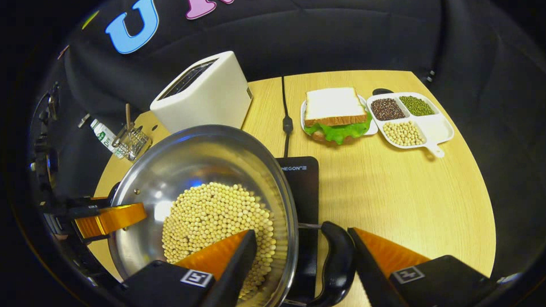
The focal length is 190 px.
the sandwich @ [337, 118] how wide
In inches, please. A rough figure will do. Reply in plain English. The physical width of the sandwich @ [337, 118] comes out to 4 in.
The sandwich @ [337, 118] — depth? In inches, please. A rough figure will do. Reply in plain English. The range from the camera to the sandwich @ [337, 118] is 11 in.
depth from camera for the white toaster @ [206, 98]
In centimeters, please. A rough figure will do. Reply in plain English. The white toaster @ [206, 98] is at a depth of 26 cm.
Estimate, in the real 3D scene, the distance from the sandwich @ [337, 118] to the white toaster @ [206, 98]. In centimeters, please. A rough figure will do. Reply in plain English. Taking depth into account, the sandwich @ [337, 118] and the white toaster @ [206, 98] are 22 cm apart.
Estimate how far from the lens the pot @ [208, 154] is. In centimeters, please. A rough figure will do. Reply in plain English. The camera is separated from the pot @ [208, 154] by 22 cm.
